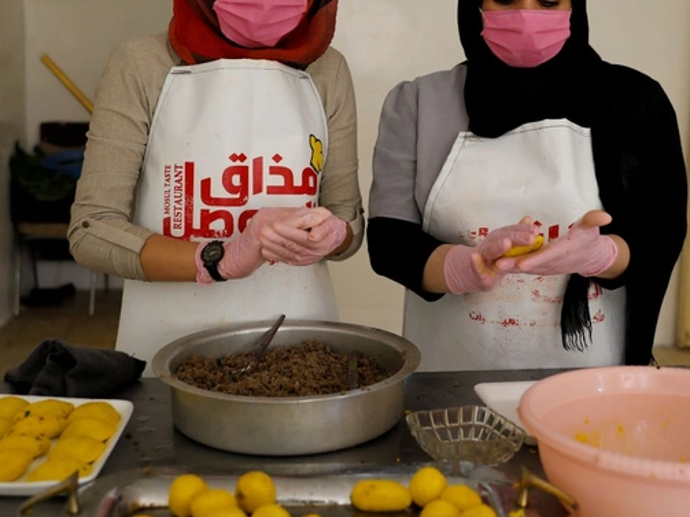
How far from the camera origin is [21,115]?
5366mm

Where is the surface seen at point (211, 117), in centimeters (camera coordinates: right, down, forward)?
(-26, -27, 179)

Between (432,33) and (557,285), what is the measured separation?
8.43 ft

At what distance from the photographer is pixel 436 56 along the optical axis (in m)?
4.19

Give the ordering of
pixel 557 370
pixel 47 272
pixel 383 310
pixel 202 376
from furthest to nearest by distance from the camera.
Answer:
pixel 47 272
pixel 383 310
pixel 557 370
pixel 202 376

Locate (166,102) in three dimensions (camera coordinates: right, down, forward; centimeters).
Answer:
(-34, -30, 178)

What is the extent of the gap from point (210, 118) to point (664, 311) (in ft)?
11.2

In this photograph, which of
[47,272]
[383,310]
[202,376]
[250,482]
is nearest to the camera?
[250,482]

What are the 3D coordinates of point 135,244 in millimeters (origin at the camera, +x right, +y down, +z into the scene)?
(-368, -25, 1654)

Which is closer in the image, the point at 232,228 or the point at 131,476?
the point at 131,476

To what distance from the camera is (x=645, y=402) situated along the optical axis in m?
1.26

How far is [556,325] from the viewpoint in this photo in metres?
1.83

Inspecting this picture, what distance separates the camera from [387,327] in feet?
14.6

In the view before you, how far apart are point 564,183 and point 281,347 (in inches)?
25.5

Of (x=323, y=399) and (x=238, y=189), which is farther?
(x=238, y=189)

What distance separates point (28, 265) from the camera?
5.53 meters

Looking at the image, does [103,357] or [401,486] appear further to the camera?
[103,357]

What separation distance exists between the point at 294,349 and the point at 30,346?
3.45 meters

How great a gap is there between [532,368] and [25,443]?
0.96 m

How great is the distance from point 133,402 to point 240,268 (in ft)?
0.94

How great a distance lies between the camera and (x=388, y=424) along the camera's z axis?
134 centimetres

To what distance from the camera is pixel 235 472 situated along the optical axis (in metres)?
1.16

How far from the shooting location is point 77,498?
106cm
